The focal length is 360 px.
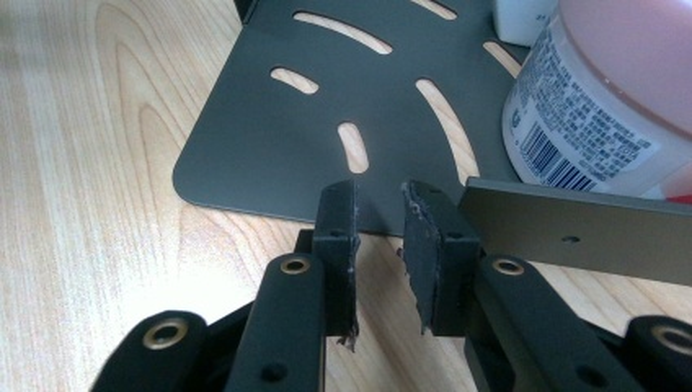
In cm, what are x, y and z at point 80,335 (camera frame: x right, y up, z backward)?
(-8.3, -4.4, -11.1)

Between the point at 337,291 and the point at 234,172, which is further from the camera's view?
the point at 234,172

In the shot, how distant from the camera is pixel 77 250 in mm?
125

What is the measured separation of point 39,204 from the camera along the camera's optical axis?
0.135m

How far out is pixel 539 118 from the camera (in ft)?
0.347

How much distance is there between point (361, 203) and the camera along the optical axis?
0.416ft

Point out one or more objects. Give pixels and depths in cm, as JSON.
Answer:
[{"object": "dark slotted plate", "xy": [327, 105], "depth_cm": 15.0}]

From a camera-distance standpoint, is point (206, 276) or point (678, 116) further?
point (206, 276)

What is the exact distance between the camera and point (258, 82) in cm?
15.9

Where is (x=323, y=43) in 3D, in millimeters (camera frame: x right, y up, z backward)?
(-10, 73, -169)

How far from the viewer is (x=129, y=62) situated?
171 millimetres

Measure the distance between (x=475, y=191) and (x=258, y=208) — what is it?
0.081 metres

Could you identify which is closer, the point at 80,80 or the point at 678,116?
the point at 678,116

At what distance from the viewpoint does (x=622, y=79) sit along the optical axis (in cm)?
7.6

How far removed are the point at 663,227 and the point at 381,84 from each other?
108mm

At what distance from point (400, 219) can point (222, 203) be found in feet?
0.212

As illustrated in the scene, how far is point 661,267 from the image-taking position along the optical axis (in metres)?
0.101

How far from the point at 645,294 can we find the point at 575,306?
22mm
